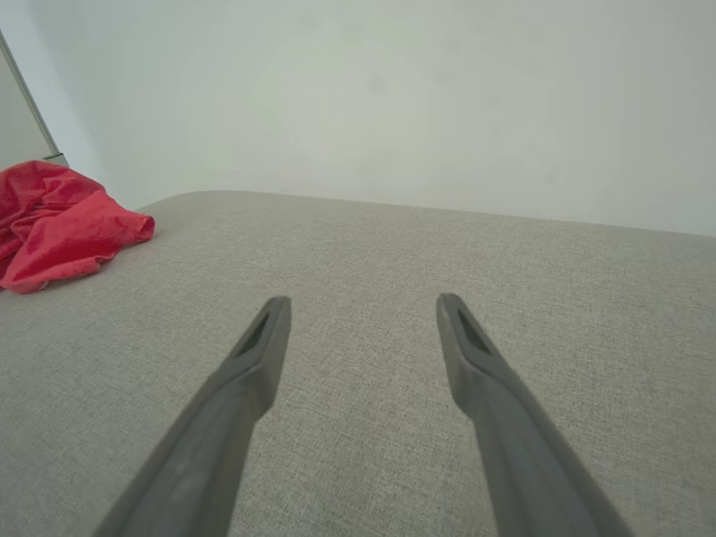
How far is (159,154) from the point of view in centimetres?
88.9

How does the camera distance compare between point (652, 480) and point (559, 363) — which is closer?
point (652, 480)

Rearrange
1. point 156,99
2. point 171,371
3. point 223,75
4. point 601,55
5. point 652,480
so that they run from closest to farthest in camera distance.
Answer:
point 652,480
point 171,371
point 601,55
point 223,75
point 156,99

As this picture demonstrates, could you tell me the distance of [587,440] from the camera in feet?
0.508

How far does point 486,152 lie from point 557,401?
0.431 m

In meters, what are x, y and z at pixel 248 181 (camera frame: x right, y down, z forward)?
(-0.223, -0.180, 0.783)

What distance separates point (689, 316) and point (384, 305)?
0.193 metres

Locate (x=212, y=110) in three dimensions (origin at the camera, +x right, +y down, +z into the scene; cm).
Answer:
(-28.0, -30.8, 74.5)

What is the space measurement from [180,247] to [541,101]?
0.467m

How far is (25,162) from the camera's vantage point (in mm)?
398

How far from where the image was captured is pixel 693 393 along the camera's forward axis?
16.4cm

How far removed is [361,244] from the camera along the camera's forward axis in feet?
1.134

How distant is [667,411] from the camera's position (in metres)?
0.159

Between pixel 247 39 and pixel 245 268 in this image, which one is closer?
pixel 245 268

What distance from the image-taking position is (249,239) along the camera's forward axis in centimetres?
38.8

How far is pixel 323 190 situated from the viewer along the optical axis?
0.697m

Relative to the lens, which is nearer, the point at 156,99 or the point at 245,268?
the point at 245,268

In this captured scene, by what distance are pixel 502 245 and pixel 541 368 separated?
150mm

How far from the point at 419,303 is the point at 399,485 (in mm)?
125

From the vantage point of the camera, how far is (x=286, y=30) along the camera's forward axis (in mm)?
600

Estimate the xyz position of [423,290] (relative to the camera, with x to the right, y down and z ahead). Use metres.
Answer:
(0.049, 0.016, 0.267)

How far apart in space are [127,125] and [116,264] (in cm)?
68.1

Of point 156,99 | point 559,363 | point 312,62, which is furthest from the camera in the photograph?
point 156,99
